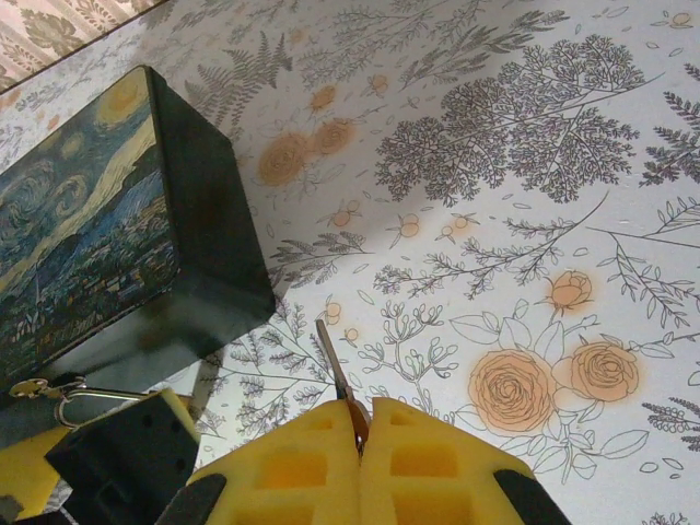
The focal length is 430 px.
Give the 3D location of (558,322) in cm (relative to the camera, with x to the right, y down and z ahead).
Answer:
(9.9, 2.9, 20.5)

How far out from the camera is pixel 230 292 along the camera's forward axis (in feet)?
0.775

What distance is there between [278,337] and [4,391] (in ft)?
0.482

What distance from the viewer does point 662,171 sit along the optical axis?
0.207 m

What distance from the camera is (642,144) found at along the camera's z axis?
0.706 feet

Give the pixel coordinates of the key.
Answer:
[333,361]

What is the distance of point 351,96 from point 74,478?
0.275 m

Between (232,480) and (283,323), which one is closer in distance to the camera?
(232,480)

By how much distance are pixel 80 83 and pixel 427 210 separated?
0.480 meters

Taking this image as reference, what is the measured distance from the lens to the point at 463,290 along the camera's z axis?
229 mm

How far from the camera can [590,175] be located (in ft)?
0.725

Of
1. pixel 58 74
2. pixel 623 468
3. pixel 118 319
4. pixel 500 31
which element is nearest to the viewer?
pixel 623 468

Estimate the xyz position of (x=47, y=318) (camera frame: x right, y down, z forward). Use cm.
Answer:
(-16.9, 3.1, 23.3)

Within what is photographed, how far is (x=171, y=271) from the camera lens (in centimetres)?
20.3

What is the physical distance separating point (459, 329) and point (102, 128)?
25.7 cm

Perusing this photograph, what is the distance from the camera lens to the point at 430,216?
0.828 feet

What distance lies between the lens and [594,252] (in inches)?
8.19

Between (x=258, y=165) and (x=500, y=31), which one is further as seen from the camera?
(x=258, y=165)
